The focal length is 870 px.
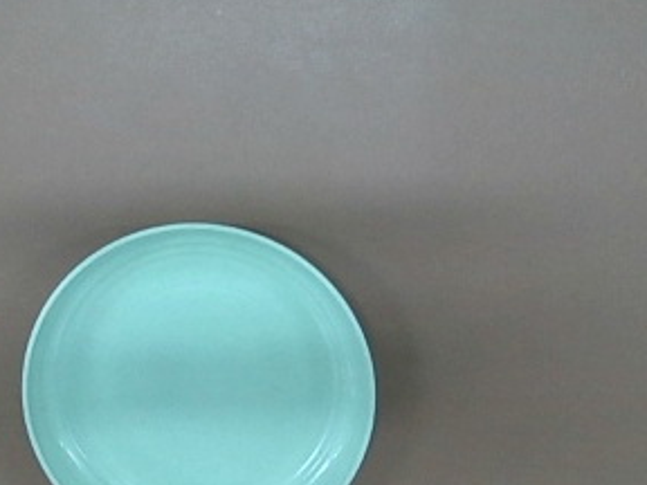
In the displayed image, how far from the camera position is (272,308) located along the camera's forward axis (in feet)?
1.640

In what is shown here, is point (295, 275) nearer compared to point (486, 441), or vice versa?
point (295, 275)

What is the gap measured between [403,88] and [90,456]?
28.0 cm

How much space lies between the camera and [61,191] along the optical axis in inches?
19.16

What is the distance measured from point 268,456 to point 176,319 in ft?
0.324

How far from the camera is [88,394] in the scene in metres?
0.502

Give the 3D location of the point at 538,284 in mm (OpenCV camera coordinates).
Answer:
(120, 24, 511)

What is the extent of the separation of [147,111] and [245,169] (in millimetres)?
64

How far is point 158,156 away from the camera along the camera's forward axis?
0.486m

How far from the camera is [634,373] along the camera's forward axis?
524 mm

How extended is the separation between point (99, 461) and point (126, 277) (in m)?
0.114

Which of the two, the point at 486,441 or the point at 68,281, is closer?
the point at 68,281

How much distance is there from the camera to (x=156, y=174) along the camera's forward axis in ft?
1.602

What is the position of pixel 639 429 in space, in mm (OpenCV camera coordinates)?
(183, 110, 530)

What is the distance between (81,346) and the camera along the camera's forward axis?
0.495 metres

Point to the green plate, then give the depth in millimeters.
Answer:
[201, 391], 507 millimeters

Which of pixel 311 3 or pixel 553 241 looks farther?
pixel 553 241

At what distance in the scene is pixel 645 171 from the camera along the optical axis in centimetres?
50.3
